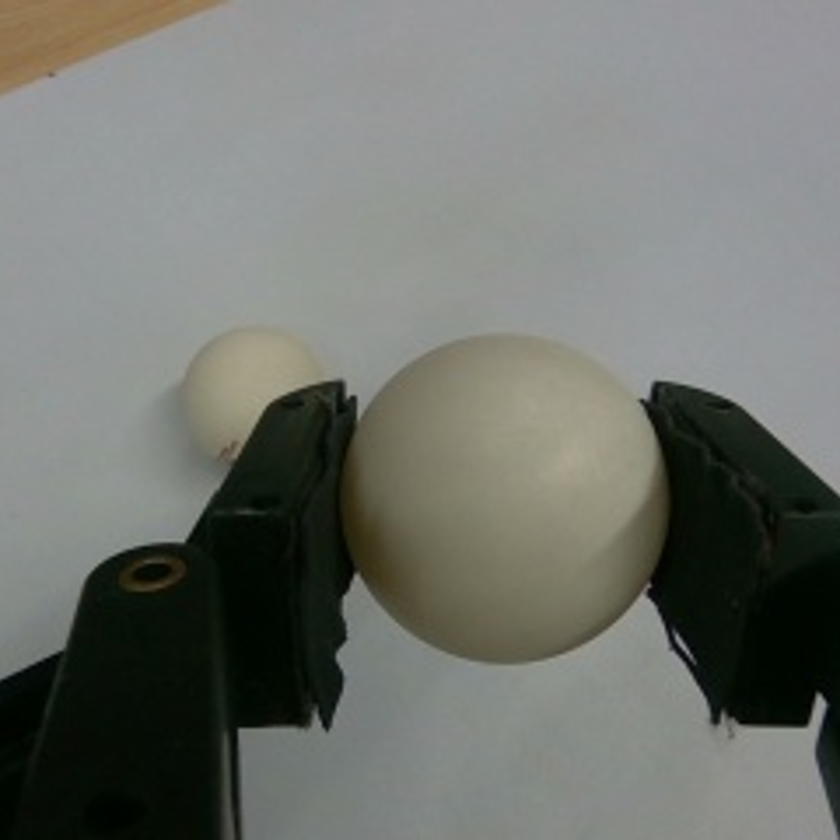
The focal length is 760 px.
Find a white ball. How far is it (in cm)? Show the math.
Pixel: (505, 484)
Edge pixels: (344, 498), (666, 498)
Span in pixels = 666 - 344 = 322 px
Physical span ≈ 3.7 cm
Depth = focal length · physical span / span in pixels = 760 · 3.7 / 322 = 8.7 cm
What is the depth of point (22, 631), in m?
0.197
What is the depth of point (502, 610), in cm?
8.3
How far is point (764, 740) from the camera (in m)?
0.206
